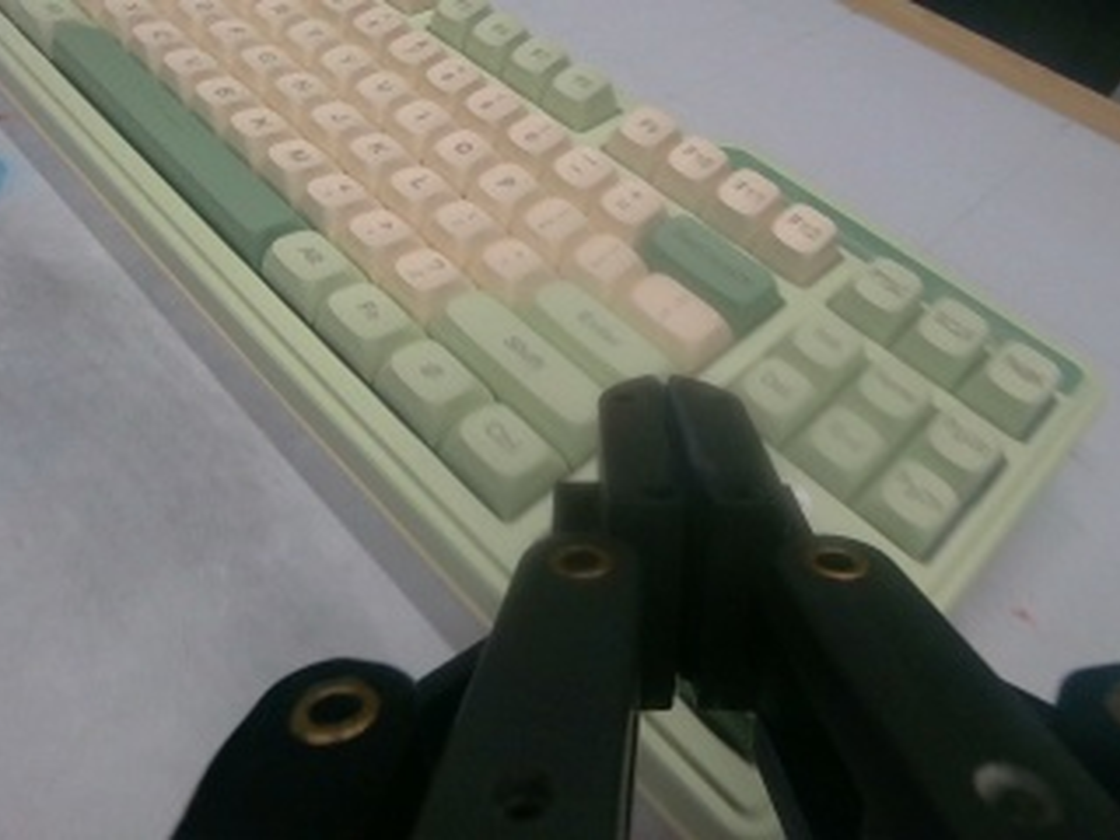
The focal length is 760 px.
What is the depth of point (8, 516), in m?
0.160
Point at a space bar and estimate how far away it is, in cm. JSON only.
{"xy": [166, 131], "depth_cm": 20.3}
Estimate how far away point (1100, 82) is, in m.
1.353
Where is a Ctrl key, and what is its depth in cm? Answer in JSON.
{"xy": [495, 453], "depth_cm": 15.4}
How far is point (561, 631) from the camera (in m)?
0.062
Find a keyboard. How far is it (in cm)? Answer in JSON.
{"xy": [463, 236], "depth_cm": 19.0}
